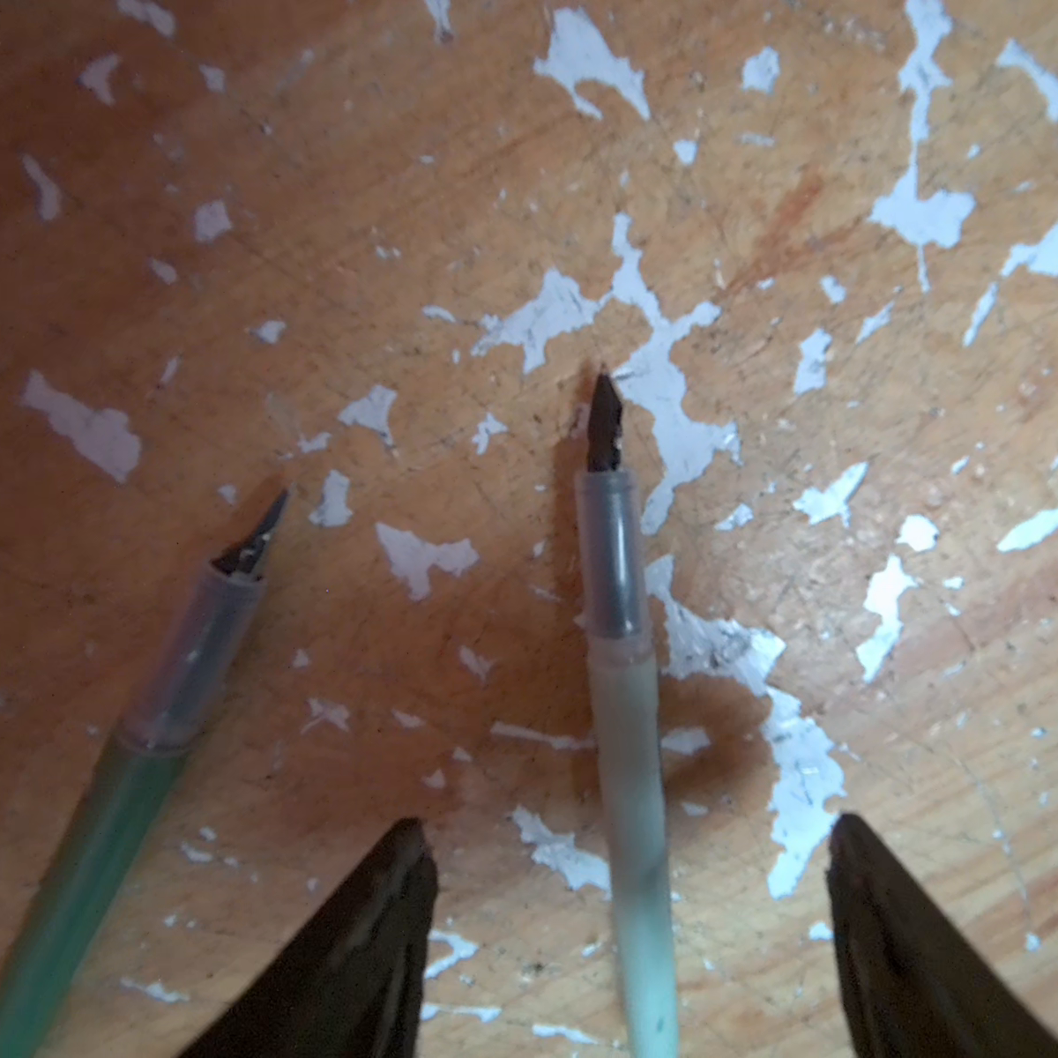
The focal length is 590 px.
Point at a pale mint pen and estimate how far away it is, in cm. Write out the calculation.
Pixel: (631, 733)
Edges: (593, 720), (657, 714)
Span in pixels = √((657 − 593)² + (720 − 714)²) = 64 px
True span ≈ 1.1 cm
Distance = focal length × true span / span in pixels = 590 × 1.1 / 64 = 10.1 cm
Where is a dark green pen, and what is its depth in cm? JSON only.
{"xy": [129, 778], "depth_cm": 9.4}
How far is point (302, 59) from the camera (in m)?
0.088
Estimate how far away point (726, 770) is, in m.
0.114
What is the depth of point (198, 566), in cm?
9.9
